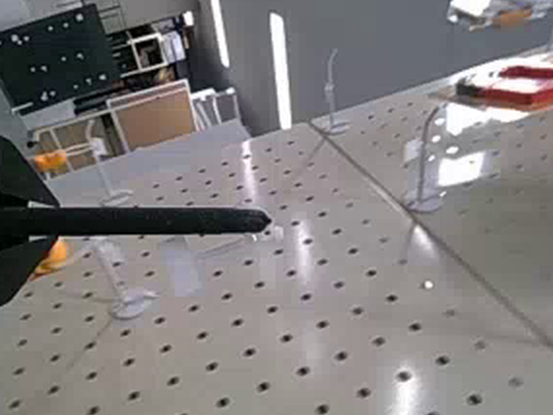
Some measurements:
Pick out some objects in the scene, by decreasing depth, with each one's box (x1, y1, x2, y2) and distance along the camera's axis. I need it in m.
- white round-base stand: [318, 114, 351, 136], 0.531 m
- white round-base stand: [101, 190, 134, 208], 0.497 m
- orange plastic object: [493, 10, 532, 27], 0.474 m
- orange plastic object: [33, 149, 68, 173], 0.433 m
- clear plastic piece: [248, 223, 285, 242], 0.402 m
- white round-base stand: [404, 186, 444, 213], 0.395 m
- white round-base stand: [109, 287, 159, 320], 0.360 m

